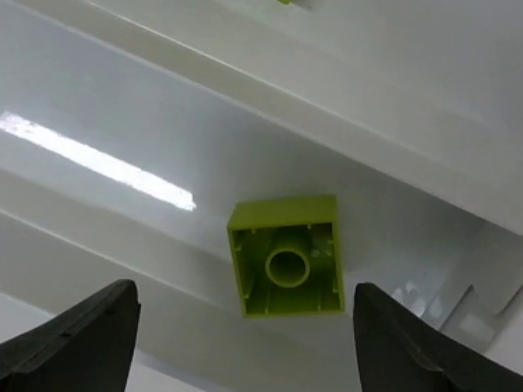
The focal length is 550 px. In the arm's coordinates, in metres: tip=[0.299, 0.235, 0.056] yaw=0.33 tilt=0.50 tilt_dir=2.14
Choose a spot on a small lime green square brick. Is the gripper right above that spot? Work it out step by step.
Small lime green square brick: pixel (285, 240)
Spot straight below the gripper: (253, 263)
Offset right in the image ≈ 0.010 m
Offset up in the image ≈ 0.007 m
Image right, in the arm's axes = (cos(yaw), sin(yaw)) = (cos(0.33), sin(0.33)) = (0.946, 0.324)
Image up, in the arm's axes = (-sin(yaw), cos(yaw)) = (-0.324, 0.946)
Move = offset right × image right + offset up × image up = 0.010 × (0.946, 0.324) + 0.007 × (-0.324, 0.946) = (0.007, 0.010) m
New position = tip + move = (0.299, 0.235) + (0.007, 0.010) = (0.306, 0.245) m
Distance to move = √(0.007² + 0.010²) = 0.012 m
Lined up (within 0.02 m)? 0.012 < 0.02, so yes
